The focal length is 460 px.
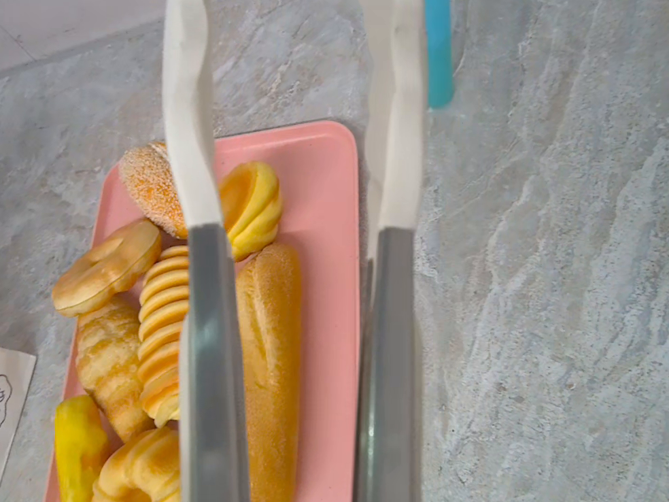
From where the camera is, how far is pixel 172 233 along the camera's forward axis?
0.411 m

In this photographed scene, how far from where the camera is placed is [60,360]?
0.421 m

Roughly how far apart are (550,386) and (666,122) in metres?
0.209

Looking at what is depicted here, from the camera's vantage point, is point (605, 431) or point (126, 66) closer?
point (605, 431)

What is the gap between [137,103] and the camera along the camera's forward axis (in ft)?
1.678

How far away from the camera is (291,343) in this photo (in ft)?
1.070

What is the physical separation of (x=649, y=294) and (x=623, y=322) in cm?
2.6

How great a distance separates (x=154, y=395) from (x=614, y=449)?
0.309 meters

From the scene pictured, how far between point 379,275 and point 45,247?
0.509m

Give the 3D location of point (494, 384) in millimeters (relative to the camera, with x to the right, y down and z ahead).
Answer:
(111, 90, 329)

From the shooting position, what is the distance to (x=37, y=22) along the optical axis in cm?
56.3

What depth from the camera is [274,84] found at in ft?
1.553

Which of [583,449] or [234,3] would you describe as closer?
[583,449]

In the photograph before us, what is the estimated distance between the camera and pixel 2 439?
0.399 m

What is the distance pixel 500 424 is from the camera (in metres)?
0.320

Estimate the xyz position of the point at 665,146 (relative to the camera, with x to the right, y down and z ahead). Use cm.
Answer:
(24.2, -7.1, 36.3)

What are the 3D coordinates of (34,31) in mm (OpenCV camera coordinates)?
(-391, -264, 576)

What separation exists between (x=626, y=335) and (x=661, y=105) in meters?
0.172

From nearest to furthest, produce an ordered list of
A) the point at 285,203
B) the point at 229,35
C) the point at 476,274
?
the point at 476,274
the point at 285,203
the point at 229,35

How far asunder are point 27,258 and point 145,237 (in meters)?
0.196

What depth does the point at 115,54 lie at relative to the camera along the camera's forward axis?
550 millimetres

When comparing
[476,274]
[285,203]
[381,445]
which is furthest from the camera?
[285,203]

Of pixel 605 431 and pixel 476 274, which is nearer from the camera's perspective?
pixel 605 431
